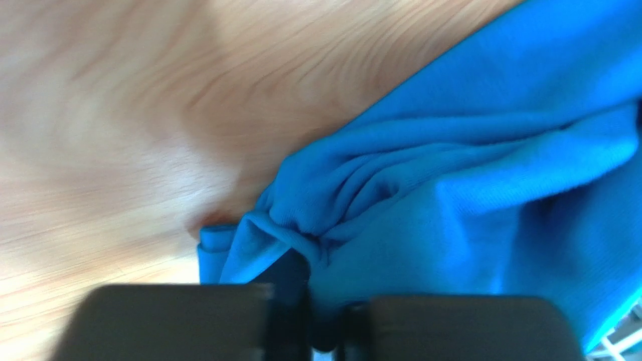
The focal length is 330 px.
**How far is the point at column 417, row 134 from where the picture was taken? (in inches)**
3.9 inches

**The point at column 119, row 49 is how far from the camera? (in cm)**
6.6 centimetres

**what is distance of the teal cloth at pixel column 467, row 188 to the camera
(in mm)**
78 millimetres

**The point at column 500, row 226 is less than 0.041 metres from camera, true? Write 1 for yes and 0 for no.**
0

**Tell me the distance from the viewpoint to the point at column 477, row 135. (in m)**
0.097 metres

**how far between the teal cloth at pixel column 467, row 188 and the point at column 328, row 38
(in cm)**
5.1 centimetres

